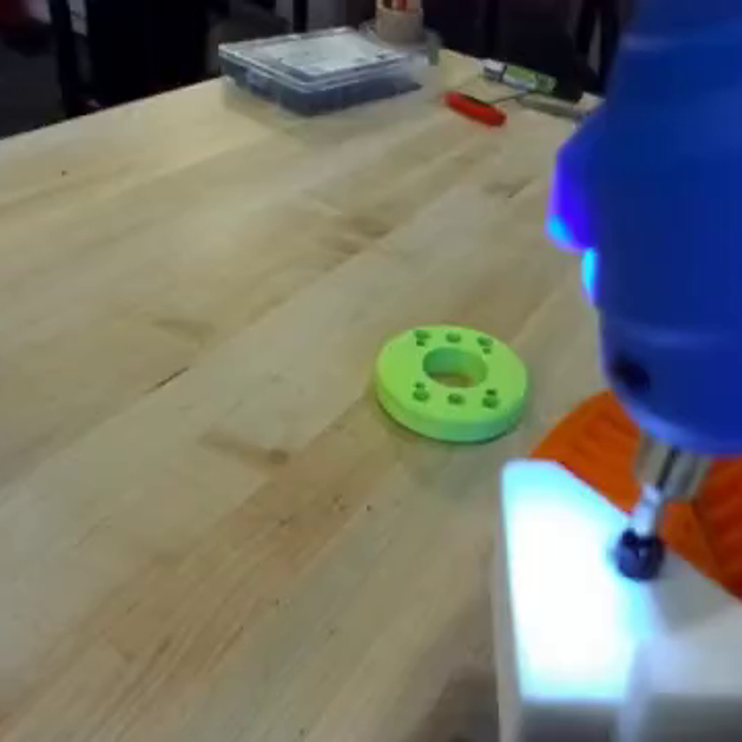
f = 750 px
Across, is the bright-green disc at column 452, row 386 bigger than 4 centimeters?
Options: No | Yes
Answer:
Yes
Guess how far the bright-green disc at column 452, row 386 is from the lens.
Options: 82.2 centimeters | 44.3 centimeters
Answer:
44.3 centimeters
